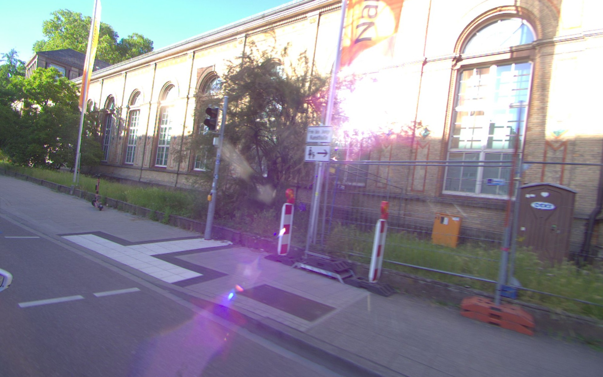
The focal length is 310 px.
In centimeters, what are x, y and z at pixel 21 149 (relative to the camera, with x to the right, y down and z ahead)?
(-2010, -324, 2210)

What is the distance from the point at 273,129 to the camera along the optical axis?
9867 mm

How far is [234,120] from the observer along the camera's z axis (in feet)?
31.0

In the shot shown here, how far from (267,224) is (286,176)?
73.9 inches

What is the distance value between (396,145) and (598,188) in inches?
221

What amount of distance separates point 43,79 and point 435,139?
27838 mm

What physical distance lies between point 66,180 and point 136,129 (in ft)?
29.8

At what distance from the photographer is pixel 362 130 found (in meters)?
8.06

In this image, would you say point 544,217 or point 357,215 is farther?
point 357,215

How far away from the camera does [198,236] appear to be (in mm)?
8223

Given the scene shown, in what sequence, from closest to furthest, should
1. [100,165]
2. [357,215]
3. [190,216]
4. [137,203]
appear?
[190,216], [357,215], [137,203], [100,165]

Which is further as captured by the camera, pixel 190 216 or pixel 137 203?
pixel 137 203

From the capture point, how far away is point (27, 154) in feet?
71.6

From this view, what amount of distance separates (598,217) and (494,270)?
514cm

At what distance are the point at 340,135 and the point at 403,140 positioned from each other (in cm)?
329

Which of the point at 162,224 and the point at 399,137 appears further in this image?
the point at 399,137

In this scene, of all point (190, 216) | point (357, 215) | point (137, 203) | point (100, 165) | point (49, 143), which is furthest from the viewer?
point (100, 165)

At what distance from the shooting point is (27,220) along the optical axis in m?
8.29

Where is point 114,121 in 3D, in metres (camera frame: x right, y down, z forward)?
(-16.21, -6.27, 26.65)

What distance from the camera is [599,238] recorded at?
774 cm

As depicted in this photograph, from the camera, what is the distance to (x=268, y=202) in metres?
8.61

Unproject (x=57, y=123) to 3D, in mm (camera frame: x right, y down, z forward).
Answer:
(-17400, -4980, 22019)

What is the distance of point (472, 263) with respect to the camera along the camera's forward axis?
5.40 m
